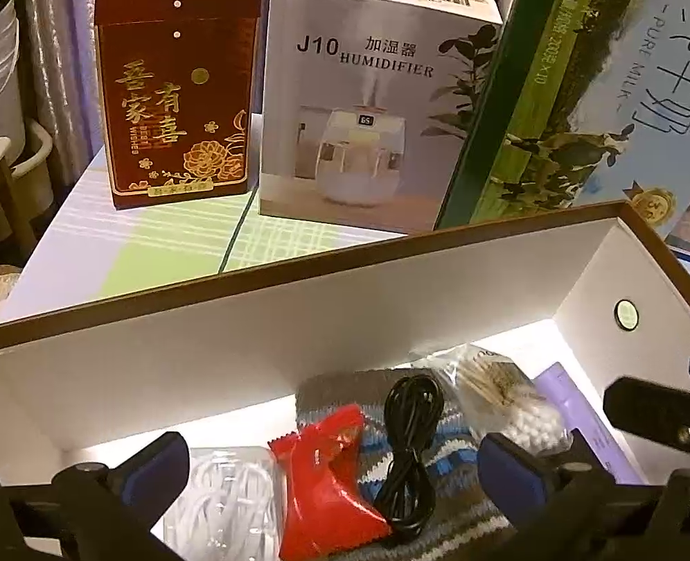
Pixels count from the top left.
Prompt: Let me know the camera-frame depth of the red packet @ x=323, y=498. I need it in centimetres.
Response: 19.9

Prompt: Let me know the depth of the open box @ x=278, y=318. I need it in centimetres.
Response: 22.4

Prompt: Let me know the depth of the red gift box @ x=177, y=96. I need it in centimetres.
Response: 31.3

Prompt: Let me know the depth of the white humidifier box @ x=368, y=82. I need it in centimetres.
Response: 29.7

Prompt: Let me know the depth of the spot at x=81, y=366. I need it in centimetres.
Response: 19.5

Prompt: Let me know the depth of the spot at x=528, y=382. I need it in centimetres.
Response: 25.5

